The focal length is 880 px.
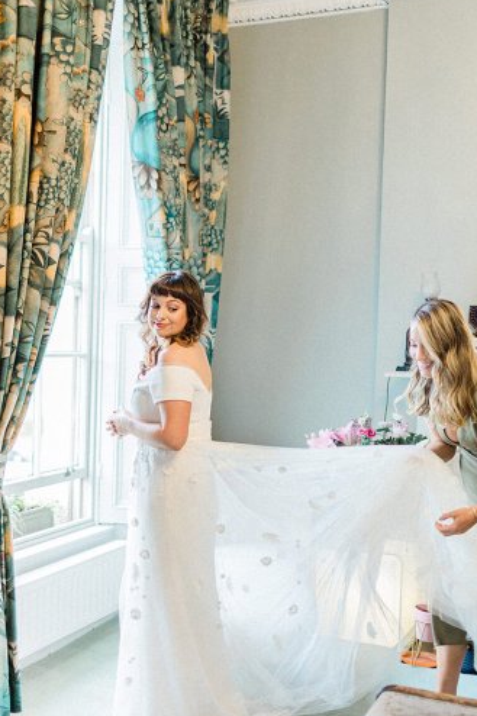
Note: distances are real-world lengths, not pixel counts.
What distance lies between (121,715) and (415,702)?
1300 millimetres

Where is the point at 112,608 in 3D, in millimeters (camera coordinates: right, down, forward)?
(-618, 1225, 4281)

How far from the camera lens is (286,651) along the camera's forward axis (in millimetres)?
3043

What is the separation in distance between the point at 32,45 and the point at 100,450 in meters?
2.11

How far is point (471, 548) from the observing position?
2653 mm

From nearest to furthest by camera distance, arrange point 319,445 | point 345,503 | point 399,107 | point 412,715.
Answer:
point 412,715 → point 345,503 → point 319,445 → point 399,107

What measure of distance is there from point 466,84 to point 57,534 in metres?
3.08

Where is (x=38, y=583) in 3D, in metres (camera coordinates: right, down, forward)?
(-0.84, 0.95, 3.68)

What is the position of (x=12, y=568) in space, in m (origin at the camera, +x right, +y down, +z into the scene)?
(-0.79, 0.74, 3.07)

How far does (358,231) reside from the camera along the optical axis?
4.88 m

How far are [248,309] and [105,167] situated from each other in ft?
3.89

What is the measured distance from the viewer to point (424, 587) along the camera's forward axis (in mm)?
2710

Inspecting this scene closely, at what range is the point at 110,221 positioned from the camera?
15.0 feet

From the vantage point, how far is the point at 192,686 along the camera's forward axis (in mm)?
2914

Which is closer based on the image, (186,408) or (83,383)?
(186,408)

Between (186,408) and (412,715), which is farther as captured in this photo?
(186,408)

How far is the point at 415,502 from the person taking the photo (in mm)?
2797

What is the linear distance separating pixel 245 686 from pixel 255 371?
2.30 metres

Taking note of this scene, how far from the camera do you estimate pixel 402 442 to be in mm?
3876

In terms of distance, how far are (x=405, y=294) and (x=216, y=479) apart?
78.5 inches

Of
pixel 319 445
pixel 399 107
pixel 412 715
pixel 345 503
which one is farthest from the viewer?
pixel 399 107

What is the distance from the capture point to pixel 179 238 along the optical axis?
426 cm

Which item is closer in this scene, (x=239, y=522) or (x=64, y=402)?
(x=239, y=522)
